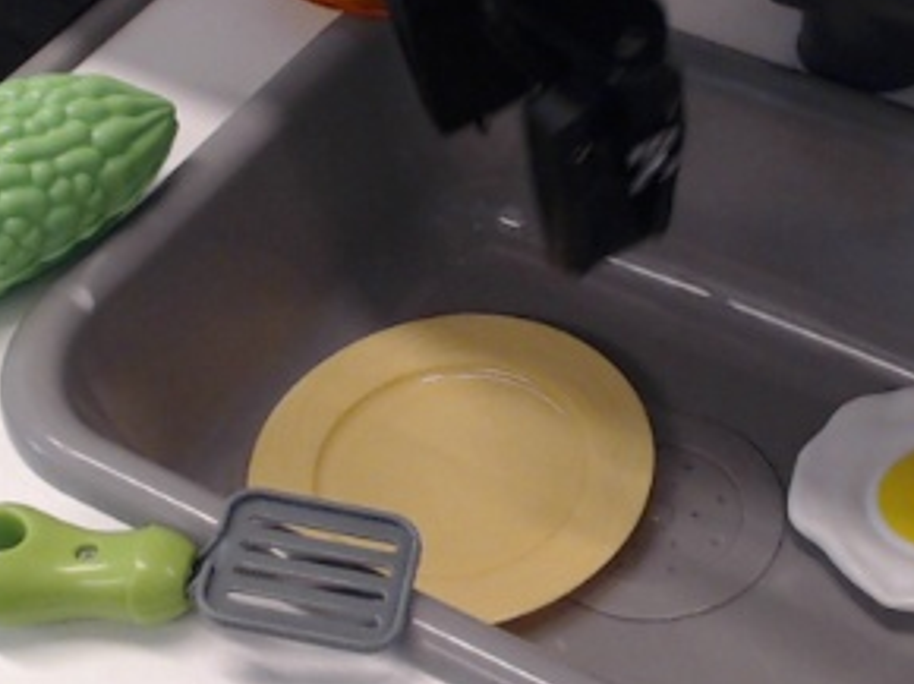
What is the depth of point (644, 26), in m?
0.354
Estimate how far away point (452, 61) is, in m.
0.425
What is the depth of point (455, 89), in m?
0.431
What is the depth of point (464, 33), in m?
0.422
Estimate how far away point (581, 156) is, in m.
0.367
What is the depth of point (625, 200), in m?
0.397
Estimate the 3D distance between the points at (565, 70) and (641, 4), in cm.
2.4
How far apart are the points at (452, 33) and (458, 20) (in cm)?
0.3
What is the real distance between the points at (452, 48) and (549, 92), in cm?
6.4
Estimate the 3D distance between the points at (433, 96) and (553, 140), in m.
0.072
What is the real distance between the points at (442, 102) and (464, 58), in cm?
1.2
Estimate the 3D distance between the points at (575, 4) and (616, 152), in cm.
2.9
